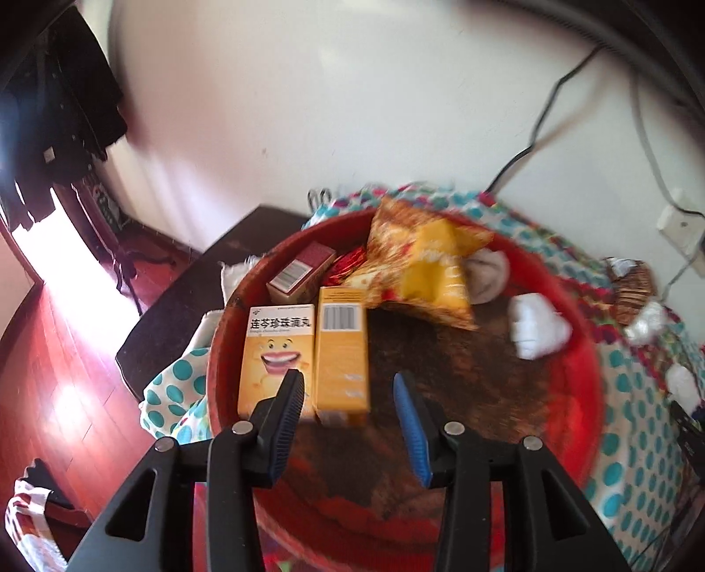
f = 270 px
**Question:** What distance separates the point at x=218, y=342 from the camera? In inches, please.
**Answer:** 6.9 inches.

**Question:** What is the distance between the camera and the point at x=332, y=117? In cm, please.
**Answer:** Roughly 37.4 centimetres.

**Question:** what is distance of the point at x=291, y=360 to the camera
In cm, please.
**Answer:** It's about 17.7 centimetres away.

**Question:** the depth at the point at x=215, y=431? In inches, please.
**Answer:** Somewhere near 5.4 inches.

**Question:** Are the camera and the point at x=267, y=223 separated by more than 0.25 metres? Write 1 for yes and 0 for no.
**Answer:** 1

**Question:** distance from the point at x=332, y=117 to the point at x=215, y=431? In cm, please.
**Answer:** About 45.9 centimetres.

